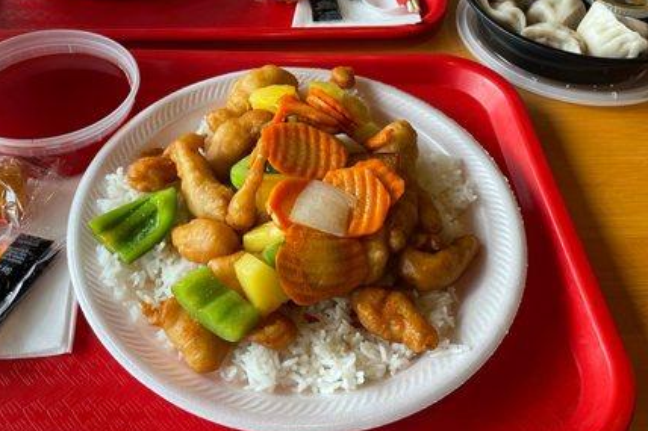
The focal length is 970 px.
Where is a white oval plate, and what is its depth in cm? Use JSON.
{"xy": [309, 409], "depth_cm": 50.0}
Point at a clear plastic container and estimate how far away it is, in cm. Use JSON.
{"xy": [37, 47], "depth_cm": 66.9}
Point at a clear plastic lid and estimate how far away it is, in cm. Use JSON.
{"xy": [565, 89], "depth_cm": 67.9}
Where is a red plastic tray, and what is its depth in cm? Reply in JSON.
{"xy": [190, 3], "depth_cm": 75.9}
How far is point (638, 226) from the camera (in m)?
0.594
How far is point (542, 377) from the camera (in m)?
0.529
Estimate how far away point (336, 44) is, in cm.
72.0
